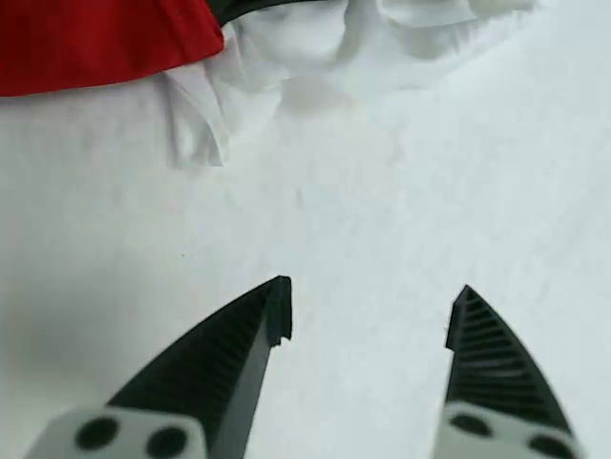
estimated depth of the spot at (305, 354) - 9.7 inches.
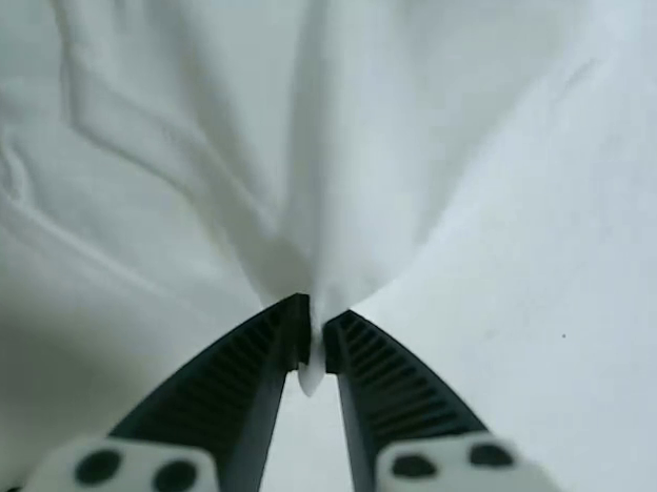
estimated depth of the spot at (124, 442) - 3.1 inches.
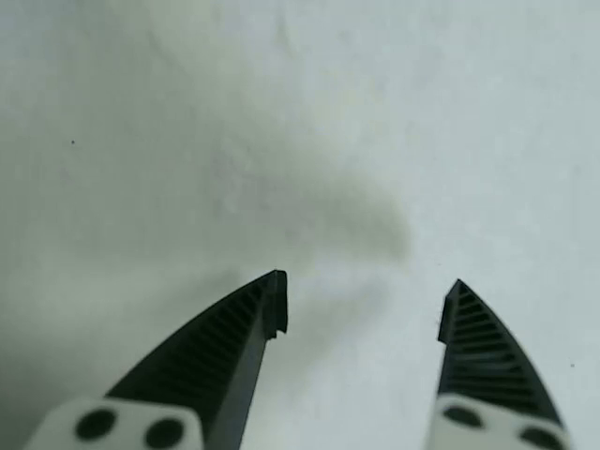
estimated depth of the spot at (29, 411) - 5.5 inches.
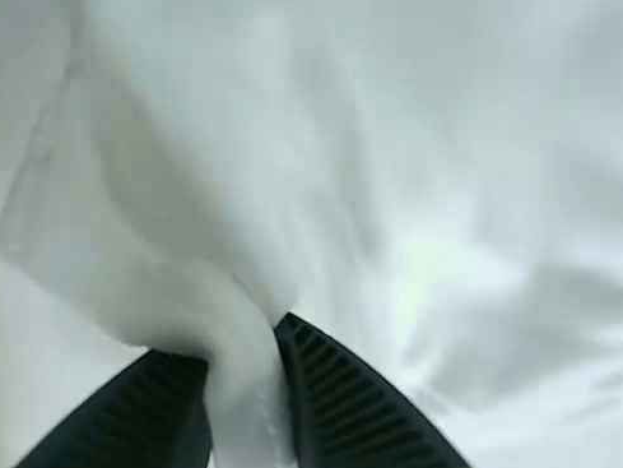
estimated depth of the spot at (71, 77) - 5.1 inches.
